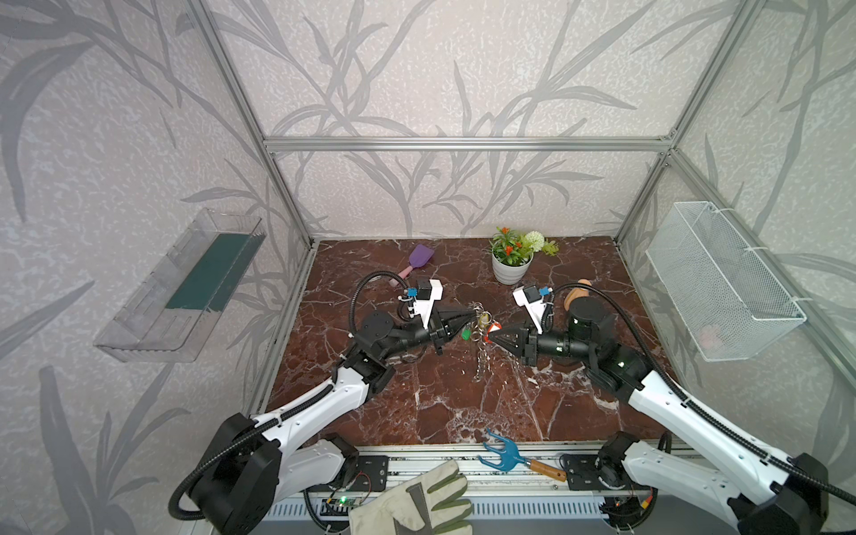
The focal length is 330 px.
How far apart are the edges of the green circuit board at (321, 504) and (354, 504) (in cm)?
6.9
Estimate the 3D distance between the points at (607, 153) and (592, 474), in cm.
88.1
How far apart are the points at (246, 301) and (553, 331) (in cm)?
82.5
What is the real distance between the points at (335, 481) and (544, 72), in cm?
104.3
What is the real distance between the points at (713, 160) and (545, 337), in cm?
68.5
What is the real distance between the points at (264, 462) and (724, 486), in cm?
64.7
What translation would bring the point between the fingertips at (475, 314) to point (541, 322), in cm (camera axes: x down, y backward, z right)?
0.5, 6.7, 11.7
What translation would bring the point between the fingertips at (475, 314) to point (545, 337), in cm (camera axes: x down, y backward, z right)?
3.4, 6.0, 12.6
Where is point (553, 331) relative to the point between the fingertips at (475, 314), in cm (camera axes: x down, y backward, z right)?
2.4, 5.3, 14.5
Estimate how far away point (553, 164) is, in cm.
104.5
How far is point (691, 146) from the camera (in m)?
0.92
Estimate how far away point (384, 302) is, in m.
1.05
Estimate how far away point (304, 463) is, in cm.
54.7
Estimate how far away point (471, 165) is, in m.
1.04
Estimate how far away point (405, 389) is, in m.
0.88
